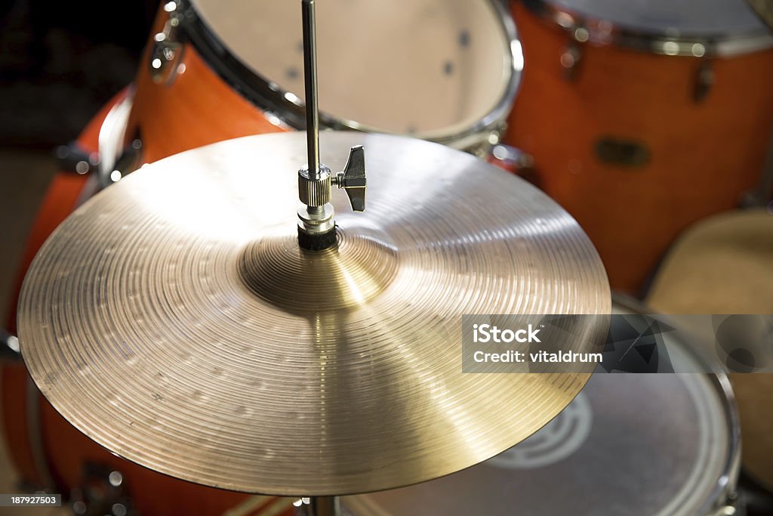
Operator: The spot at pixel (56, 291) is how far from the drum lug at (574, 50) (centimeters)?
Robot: Roughly 70.6 cm.
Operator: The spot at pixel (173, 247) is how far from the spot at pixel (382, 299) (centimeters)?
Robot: Roughly 14.3 cm.
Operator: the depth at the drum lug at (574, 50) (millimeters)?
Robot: Roughly 1290 mm.
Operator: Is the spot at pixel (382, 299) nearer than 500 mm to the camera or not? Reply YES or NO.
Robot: NO.
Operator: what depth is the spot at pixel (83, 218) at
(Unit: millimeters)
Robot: Roughly 812 mm.
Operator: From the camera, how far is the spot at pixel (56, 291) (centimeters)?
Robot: Roughly 76.6 cm.
